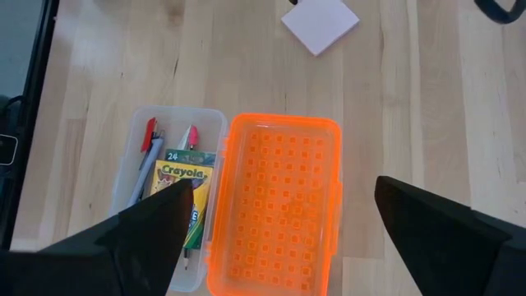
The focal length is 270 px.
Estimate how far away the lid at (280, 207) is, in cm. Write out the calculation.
Physical size ~ 14.6 cm
Edge pixels: (218, 203), (339, 212)
Size in the image = sqrt((339 - 218)**2 + (212 - 203)**2) = 121 px
Depth = focal length * physical size / size in the image = 270 * 14.6 / 121 = 32.6 cm
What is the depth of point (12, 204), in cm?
40.2
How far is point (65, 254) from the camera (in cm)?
4.7
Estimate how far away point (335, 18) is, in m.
0.366
